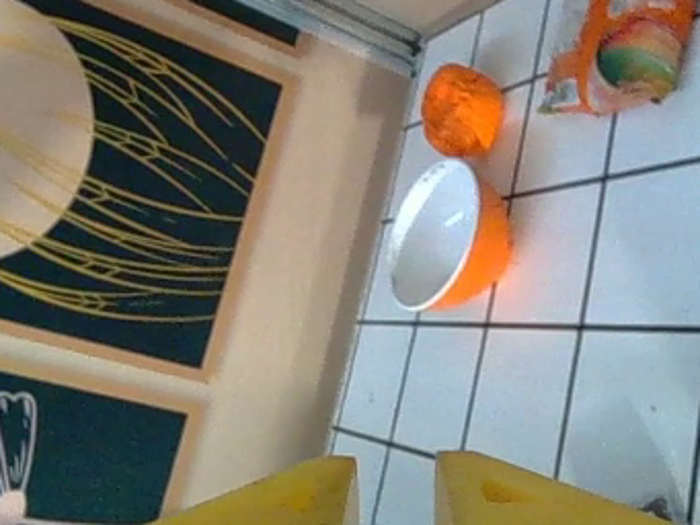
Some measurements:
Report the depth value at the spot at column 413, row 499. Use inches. 24.3 in
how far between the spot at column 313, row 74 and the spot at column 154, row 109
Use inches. 7.0 in
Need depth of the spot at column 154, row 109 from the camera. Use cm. 79.5 cm
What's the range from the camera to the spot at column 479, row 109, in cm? 63.6 cm
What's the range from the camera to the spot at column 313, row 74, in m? 0.872 m
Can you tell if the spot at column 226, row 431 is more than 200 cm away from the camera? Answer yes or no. no
